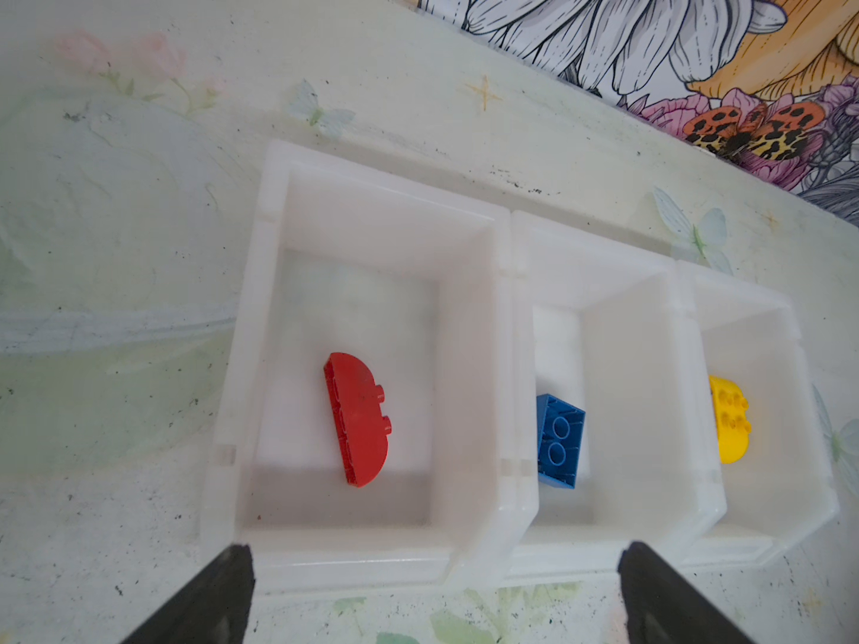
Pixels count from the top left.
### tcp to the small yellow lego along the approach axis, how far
180 mm

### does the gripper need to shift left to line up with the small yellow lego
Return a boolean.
false

